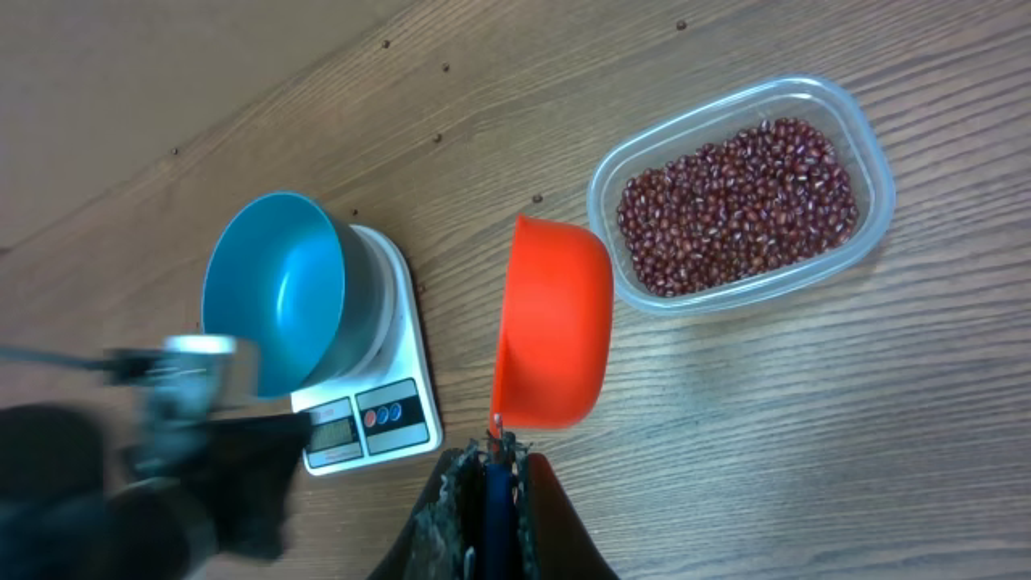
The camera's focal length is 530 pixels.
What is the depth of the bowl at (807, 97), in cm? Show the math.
True size ≈ 12.0 cm
Edges: (704, 105), (778, 296)
Apparent size = √((778 − 704)² + (296 − 105)²) = 205 px
Depth = focal length × true size ÷ apparent size = 530 × 12.0 ÷ 205 = 31.0 cm
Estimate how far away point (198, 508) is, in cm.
27.9
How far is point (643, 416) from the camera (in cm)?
37.3
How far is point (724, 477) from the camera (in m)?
0.34
